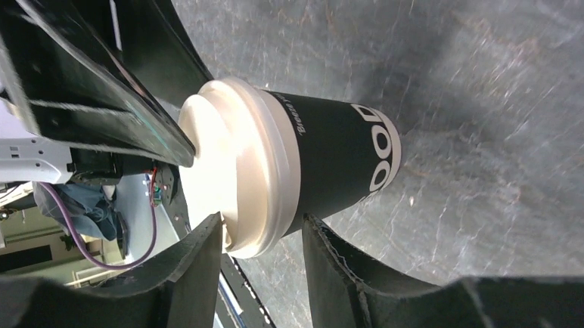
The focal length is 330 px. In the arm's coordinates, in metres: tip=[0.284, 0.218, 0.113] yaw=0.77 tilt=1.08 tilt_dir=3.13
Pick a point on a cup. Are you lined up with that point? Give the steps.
Cup: pixel (299, 153)
Where the gripper would land if lowered vertically: (359, 195)
Error right in the picture ≈ 0.012 m, ignoring height (the point only appears left of the landing spot because of the viewpoint)
Error up in the picture ≈ 0.031 m
Picture right, in the arm's axes = (cos(yaw), sin(yaw)) = (cos(0.77), sin(0.77)) = (0.718, 0.696)
Picture up, in the arm's axes = (-sin(yaw), cos(yaw)) = (-0.696, 0.718)
Move = error right × picture right + error up × picture up = 0.012 × (0.718, 0.696) + 0.031 × (-0.696, 0.718) = (-0.013, 0.031) m
Target = tip + move = (0.284, 0.218) + (-0.013, 0.031) = (0.271, 0.249) m
Distance to move = √((-0.013)² + 0.031²) = 0.034 m
Lined up (within 0.02 m)? 0.034 ≥ 0.02, so no
